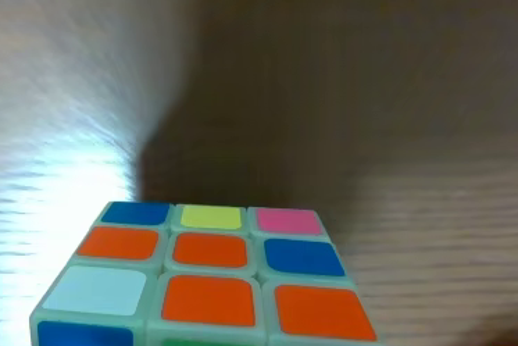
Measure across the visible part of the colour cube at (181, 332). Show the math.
Real span ~ 5.3 cm
Endpoints: (31, 332), (374, 332)
Apparent span = 374 - 31 = 343 px
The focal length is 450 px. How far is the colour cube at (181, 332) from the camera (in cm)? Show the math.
Depth = focal length * real span / apparent span = 450 * 5.3 / 343 = 7.0 cm
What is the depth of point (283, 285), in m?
0.080
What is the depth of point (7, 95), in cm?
12.6
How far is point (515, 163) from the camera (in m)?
0.129
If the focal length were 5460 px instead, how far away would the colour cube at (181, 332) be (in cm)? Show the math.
Depth = focal length * real span / apparent span = 5460 * 5.3 / 343 = 84.4 cm
